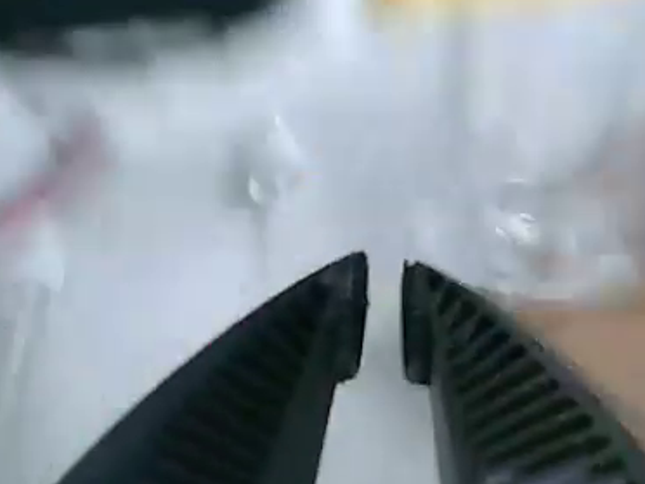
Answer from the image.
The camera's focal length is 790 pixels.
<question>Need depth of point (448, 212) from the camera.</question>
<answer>~34.1 centimetres.</answer>
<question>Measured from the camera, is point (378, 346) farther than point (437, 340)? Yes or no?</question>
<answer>Yes.</answer>
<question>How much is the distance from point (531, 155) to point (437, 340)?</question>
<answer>~26.0 centimetres.</answer>
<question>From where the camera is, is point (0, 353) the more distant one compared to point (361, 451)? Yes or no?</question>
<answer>Yes.</answer>
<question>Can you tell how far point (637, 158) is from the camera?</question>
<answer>~34.9 centimetres.</answer>
